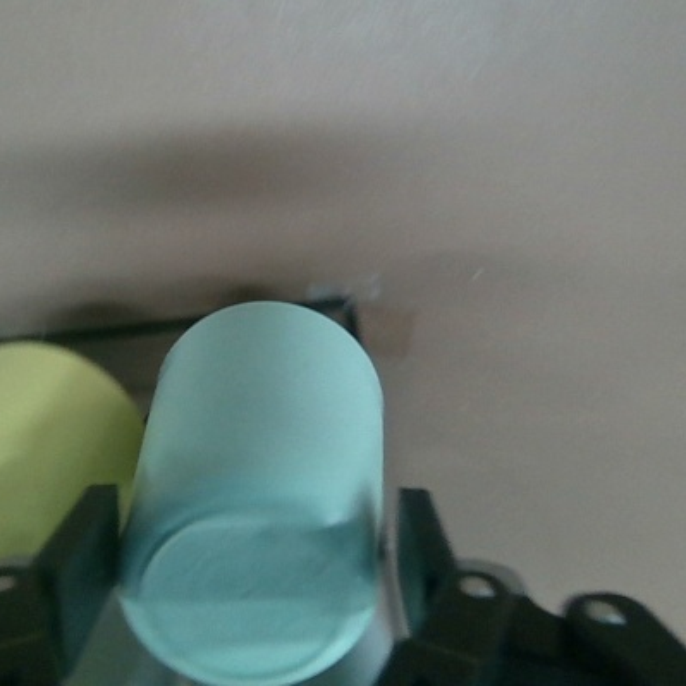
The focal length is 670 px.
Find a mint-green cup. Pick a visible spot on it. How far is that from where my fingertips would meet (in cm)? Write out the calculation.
Where the fingertips would meet: pixel (263, 518), depth ≈ 16.4 cm
Mint-green cup: pixel (251, 552), depth ≈ 13.8 cm
Ahead = object depth − fingertip depth = 13.8 − 16.4 = -2.6 cm
Right of the fingertips ≈ -0.1 cm
Down from the fingertips ≈ -0.2 cm
Distance = √(ahead² + right² + down²) = √((-2.6)² + (-0.1)² + (-0.2)²) = 2.6 cm
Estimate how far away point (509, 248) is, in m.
0.285
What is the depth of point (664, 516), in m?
0.326
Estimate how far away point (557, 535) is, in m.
0.328
